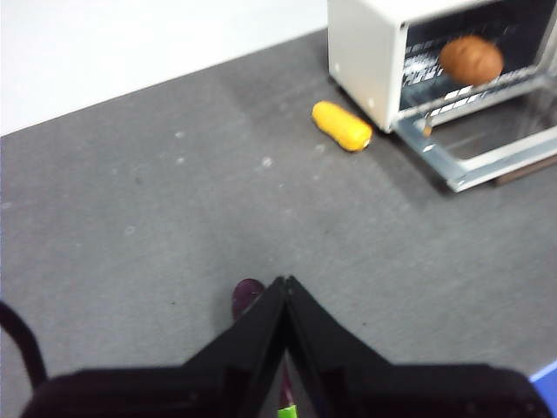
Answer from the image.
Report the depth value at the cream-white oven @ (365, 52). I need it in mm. 577 mm
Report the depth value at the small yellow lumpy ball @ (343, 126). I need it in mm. 613 mm
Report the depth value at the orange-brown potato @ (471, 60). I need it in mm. 534 mm
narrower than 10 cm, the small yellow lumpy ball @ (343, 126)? Yes
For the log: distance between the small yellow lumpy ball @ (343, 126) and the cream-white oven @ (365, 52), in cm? 11 cm
